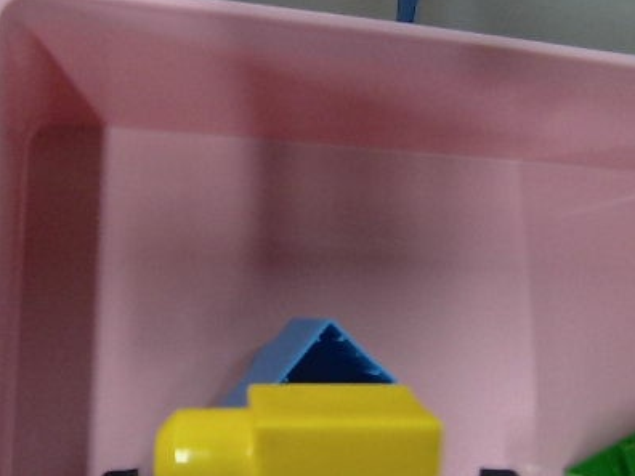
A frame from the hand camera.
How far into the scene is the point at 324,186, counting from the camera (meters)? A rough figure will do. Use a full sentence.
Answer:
The point at 324,186 sits 0.31 m from the camera.
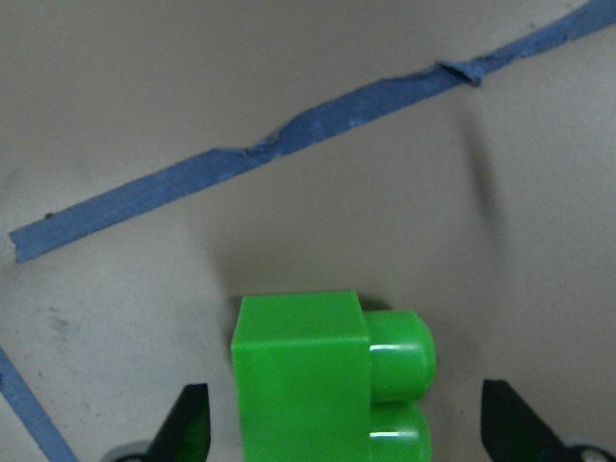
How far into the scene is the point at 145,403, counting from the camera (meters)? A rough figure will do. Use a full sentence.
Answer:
The point at 145,403 sits 0.16 m from the camera.
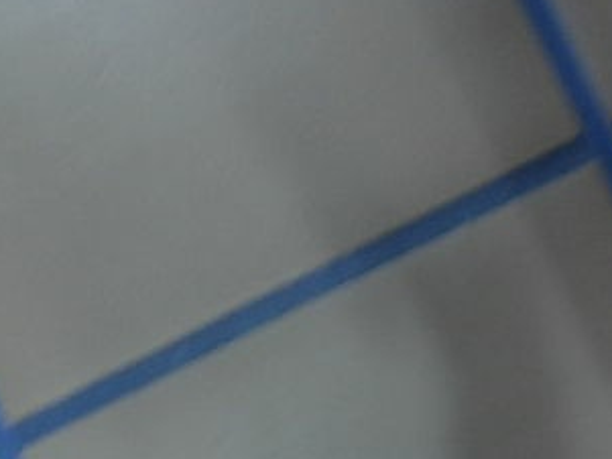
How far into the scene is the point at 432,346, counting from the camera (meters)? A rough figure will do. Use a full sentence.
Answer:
The point at 432,346 sits 0.34 m from the camera.
